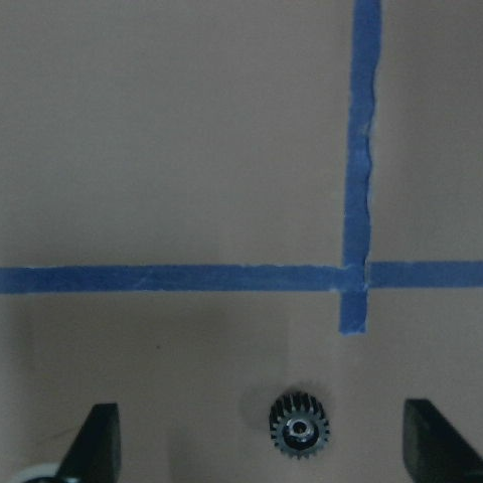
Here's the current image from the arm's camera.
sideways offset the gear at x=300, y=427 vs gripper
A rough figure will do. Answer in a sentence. That's 17 millimetres right.
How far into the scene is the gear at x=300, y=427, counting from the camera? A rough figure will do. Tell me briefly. Roughly 175 millimetres.
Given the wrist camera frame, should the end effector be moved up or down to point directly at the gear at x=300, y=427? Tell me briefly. Should be down.
